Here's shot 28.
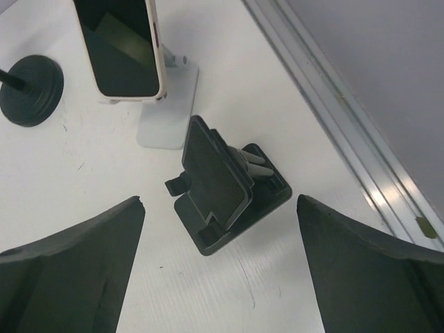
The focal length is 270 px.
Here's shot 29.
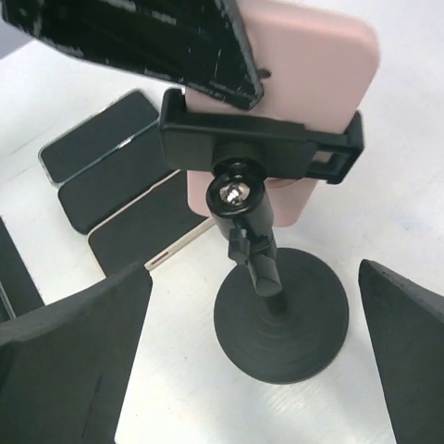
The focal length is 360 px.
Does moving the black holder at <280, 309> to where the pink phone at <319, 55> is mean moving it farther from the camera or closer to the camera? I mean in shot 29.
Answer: Closer.
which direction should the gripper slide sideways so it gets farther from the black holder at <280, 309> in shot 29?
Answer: Left.
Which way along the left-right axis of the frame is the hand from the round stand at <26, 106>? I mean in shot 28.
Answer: Right.
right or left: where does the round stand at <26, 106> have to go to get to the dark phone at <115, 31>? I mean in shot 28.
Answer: Right.
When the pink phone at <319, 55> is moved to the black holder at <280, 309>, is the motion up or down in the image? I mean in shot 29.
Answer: Down.
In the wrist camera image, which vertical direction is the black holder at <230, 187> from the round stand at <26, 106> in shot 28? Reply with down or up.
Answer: Down.
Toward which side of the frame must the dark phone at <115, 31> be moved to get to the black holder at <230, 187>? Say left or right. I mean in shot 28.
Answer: Right.
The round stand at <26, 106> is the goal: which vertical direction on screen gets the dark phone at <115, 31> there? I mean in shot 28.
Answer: Down.
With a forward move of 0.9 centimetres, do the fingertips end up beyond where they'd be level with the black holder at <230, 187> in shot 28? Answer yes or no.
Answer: No.
